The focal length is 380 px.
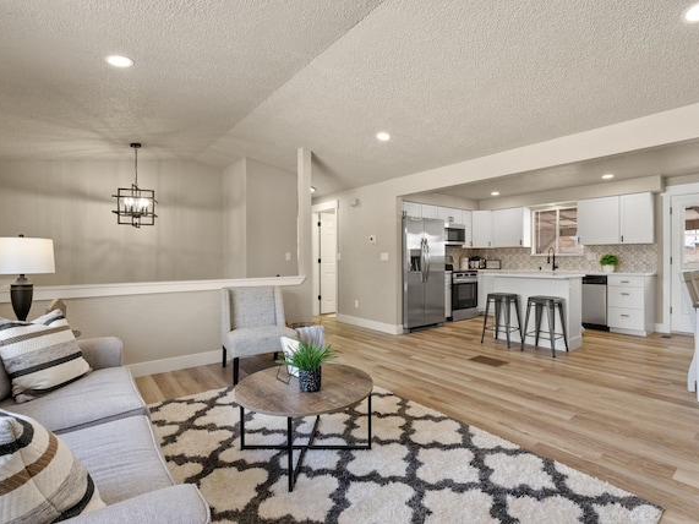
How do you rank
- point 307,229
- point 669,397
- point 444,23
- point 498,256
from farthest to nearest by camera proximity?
point 498,256
point 307,229
point 669,397
point 444,23

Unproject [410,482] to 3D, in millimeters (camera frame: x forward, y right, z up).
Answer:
(1873, 308, -1107)

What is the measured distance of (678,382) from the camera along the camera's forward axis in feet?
10.6

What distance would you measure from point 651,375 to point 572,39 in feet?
10.1

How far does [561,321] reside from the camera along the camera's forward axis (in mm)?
4433

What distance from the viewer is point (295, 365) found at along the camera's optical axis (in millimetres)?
2091

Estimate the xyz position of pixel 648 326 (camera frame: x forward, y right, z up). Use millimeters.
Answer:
(5208, 4270, -917)

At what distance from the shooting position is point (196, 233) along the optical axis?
613 centimetres

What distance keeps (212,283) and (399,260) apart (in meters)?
2.66

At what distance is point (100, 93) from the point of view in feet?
10.3

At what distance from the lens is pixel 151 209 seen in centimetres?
559

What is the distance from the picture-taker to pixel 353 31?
2534mm

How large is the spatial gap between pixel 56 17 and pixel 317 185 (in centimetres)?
442

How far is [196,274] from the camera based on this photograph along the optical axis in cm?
614

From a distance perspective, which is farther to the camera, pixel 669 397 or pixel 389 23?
pixel 669 397

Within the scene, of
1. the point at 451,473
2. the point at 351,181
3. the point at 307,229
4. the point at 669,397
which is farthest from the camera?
the point at 351,181

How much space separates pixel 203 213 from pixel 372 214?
2745 millimetres

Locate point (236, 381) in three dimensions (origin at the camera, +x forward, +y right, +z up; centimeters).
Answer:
(339, -100, -106)

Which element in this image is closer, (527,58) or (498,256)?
(527,58)

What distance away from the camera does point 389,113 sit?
358 cm

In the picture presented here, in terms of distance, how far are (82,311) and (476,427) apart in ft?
11.3

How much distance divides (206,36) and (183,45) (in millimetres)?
204

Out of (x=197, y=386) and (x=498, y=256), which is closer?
(x=197, y=386)
